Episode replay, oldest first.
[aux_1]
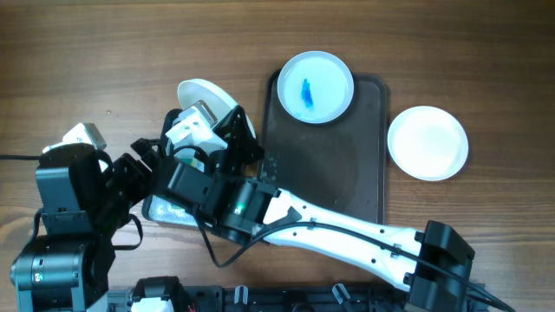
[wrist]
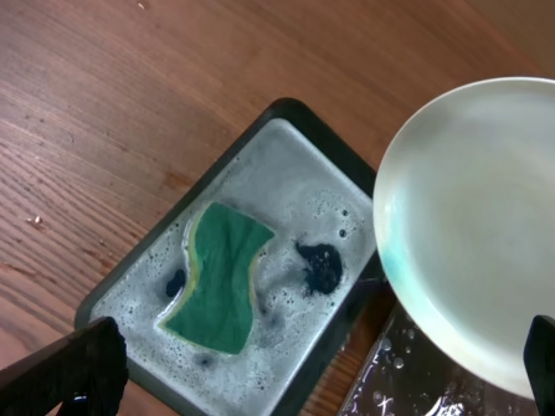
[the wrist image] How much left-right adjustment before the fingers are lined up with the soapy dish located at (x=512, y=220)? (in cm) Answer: right 10.4cm
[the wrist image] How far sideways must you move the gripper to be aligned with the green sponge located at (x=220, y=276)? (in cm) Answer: left 9.3cm
